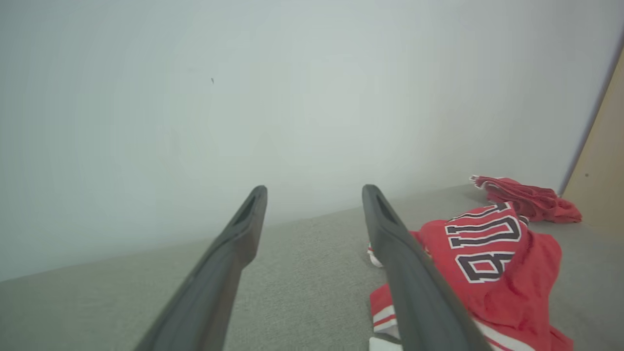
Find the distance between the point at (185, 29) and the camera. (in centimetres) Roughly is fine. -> 40 centimetres
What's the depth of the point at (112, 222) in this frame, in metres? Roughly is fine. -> 0.46 metres
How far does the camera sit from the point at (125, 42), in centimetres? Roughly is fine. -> 37 centimetres
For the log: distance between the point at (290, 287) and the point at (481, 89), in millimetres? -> 754 millimetres
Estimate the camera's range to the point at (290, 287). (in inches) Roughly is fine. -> 11 inches
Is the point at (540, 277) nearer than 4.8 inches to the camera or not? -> No
